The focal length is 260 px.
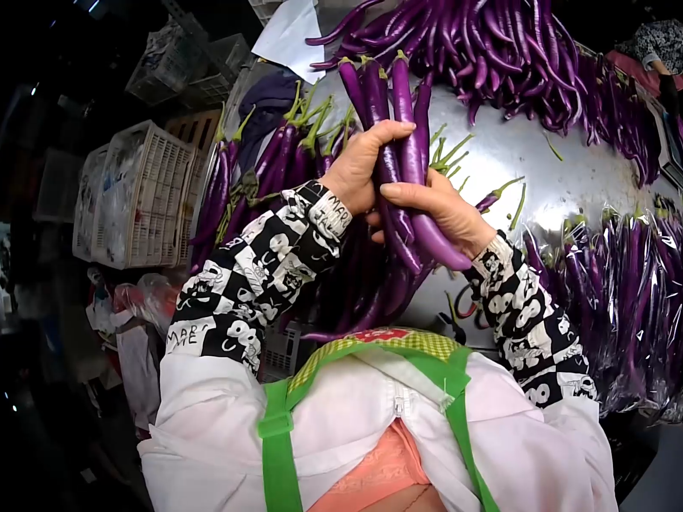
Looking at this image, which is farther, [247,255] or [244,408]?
[247,255]

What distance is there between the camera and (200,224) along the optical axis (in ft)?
1.95

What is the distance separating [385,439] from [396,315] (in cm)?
31.3

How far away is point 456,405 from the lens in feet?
0.58

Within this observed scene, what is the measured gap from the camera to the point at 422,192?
23.7cm

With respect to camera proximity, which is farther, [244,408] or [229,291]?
[229,291]

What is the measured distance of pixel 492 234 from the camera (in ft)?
0.80

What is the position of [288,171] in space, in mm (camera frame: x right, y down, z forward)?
(-104, -160, 482)

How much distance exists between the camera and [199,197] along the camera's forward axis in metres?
0.60

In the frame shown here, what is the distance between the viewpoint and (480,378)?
0.20m

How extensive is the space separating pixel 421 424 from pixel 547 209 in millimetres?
567

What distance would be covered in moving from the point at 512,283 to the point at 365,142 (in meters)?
0.22

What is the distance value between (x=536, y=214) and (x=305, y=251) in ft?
1.71

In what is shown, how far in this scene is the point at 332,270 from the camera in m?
0.45

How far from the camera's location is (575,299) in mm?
358

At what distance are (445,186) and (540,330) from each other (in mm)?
206

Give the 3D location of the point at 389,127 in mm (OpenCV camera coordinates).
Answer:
(45, -130, 240)

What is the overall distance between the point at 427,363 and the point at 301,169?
1.266ft

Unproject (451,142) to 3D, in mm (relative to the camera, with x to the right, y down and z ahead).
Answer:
(236, -255, 505)

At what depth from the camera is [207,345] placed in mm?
220
